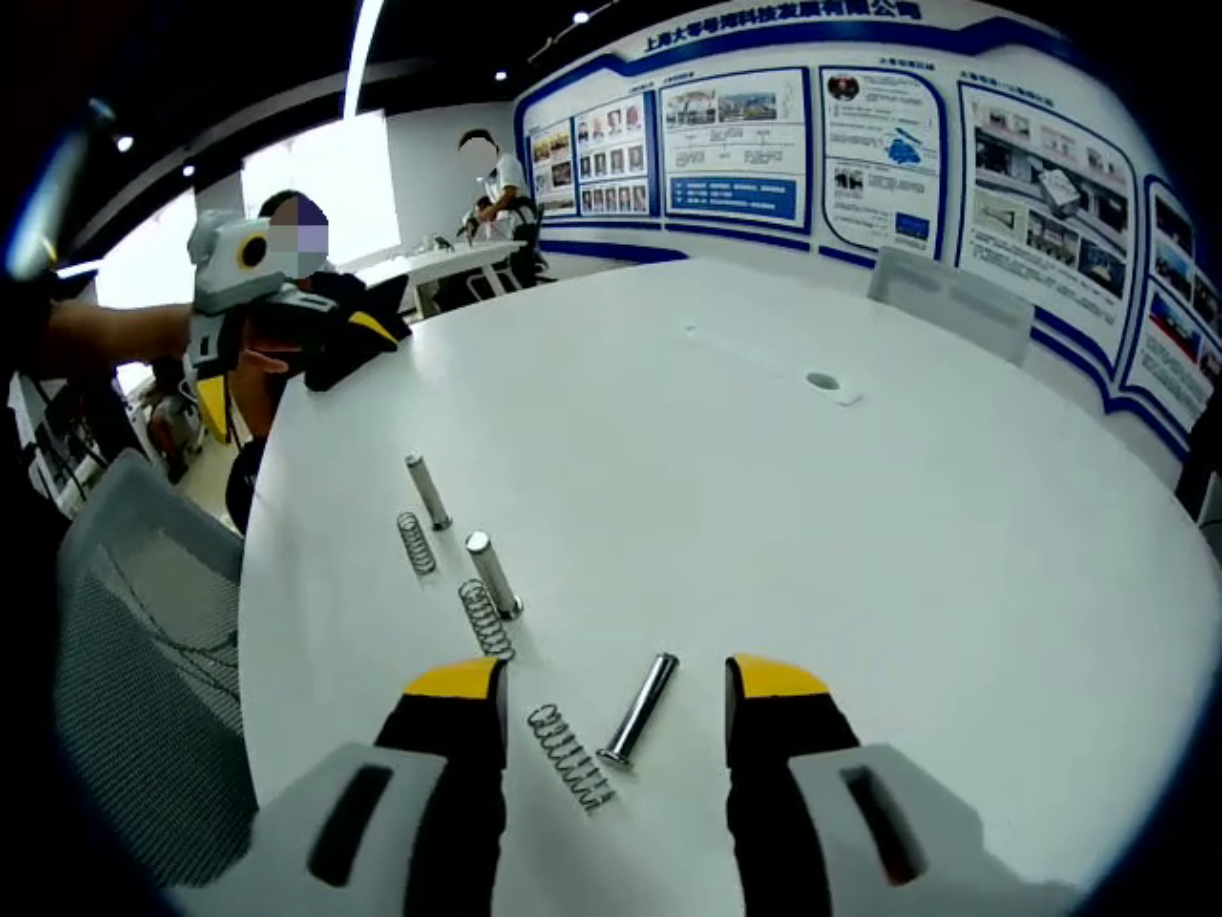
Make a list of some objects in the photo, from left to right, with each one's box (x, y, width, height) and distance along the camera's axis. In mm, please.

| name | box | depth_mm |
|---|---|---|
| metal spring | [397, 512, 40, 63] | 237 |
| silver metal pin | [405, 453, 48, 78] | 227 |
| metal spring | [458, 579, 58, 82] | 198 |
| silver metal pin | [466, 531, 57, 90] | 176 |
| metal spring | [527, 703, 88, 109] | 136 |
| blue white poster board | [531, 118, 46, 98] | 3221 |
| blue white poster board | [575, 94, 76, 122] | 2547 |
| silver metal pin | [596, 653, 84, 117] | 144 |

